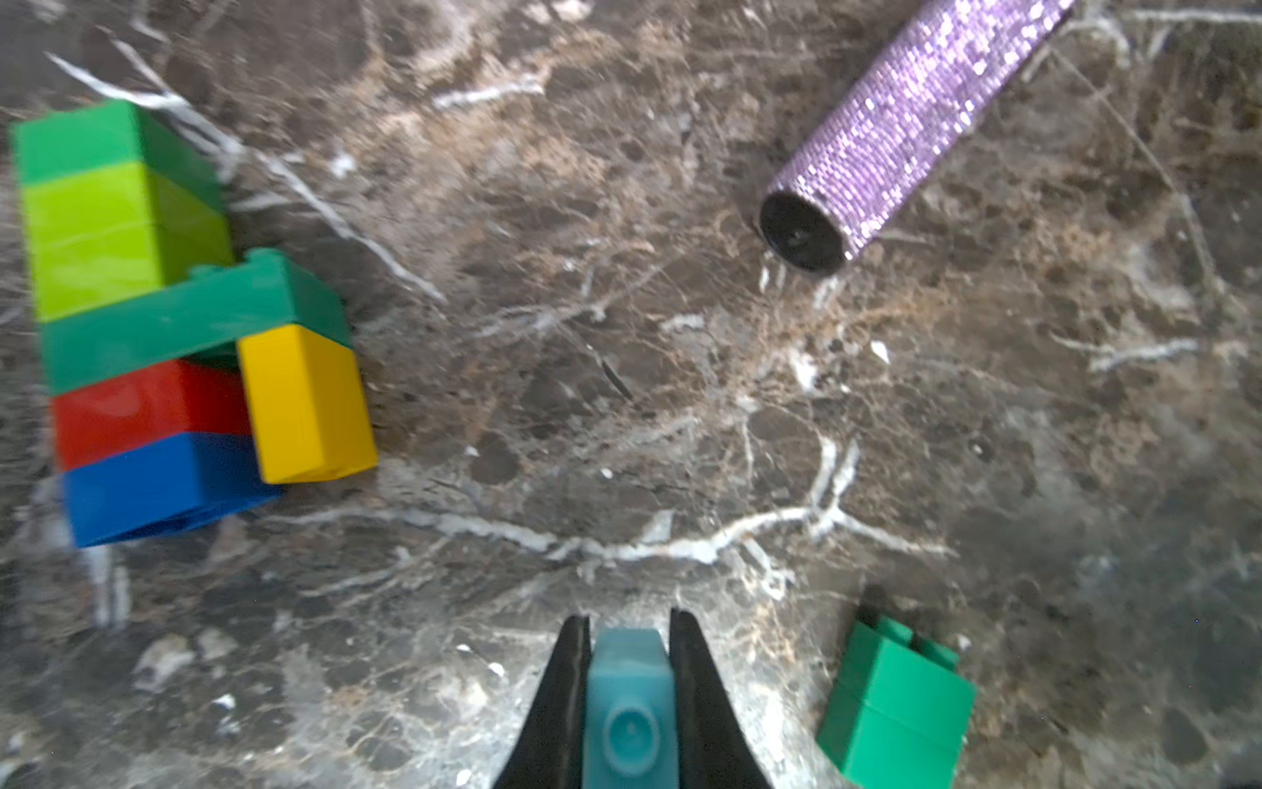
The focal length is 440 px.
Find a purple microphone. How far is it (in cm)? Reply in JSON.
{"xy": [915, 123], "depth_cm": 14.1}
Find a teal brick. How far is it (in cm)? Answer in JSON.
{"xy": [627, 710], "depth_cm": 7.2}
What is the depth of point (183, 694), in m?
0.134
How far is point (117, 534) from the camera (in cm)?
11.1
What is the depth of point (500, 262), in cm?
16.2
